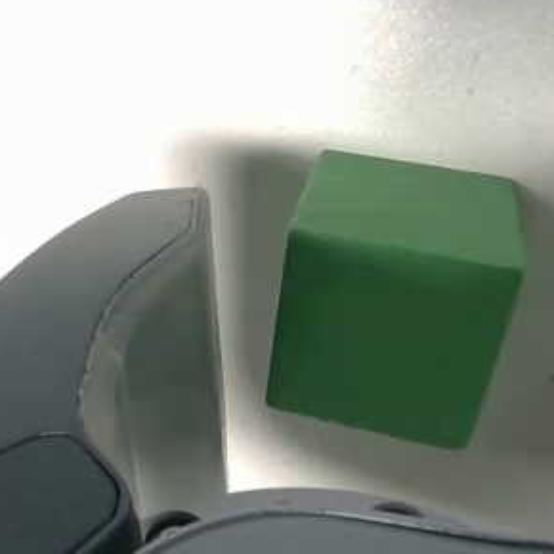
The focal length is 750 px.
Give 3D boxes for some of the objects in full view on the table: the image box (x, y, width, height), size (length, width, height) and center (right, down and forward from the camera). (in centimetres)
- green cube: [267, 151, 258, 298]; [4.0, 3.9, 4.0]; [2.3, 0.1, 15.2] cm

